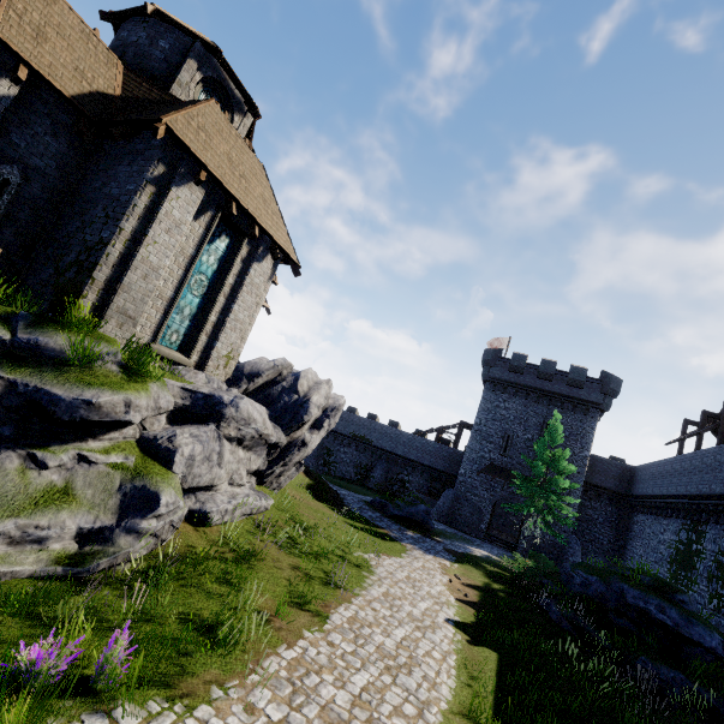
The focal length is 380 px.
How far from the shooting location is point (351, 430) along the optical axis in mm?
44132

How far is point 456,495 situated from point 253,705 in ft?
105

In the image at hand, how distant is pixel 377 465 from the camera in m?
41.5

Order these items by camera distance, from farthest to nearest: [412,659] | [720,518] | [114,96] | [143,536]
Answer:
[720,518]
[114,96]
[412,659]
[143,536]

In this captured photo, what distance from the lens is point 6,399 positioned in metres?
7.03

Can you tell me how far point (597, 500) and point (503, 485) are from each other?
27.9ft

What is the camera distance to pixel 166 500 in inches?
325

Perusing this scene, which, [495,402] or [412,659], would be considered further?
[495,402]

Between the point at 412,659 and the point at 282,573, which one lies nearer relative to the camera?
the point at 412,659

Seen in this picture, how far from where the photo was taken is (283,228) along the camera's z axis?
15858 mm

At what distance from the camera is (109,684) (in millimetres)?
5021

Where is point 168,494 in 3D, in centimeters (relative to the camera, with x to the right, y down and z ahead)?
(-417, 285, 838)

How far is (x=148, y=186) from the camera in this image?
1052cm

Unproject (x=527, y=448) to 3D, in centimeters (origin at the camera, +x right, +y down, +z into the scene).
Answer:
(1490, 777, 3425)

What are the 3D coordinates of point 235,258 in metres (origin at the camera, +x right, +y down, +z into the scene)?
(-4.45, -3.65, 13.66)

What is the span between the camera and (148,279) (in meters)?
10.9

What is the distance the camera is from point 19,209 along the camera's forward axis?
35.0ft

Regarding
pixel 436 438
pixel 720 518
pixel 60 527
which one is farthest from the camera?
pixel 436 438

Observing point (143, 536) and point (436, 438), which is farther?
point (436, 438)

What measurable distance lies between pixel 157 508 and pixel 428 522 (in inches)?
806

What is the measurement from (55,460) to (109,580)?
2482mm

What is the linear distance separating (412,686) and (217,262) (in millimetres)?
12894

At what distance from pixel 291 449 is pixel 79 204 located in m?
10.6
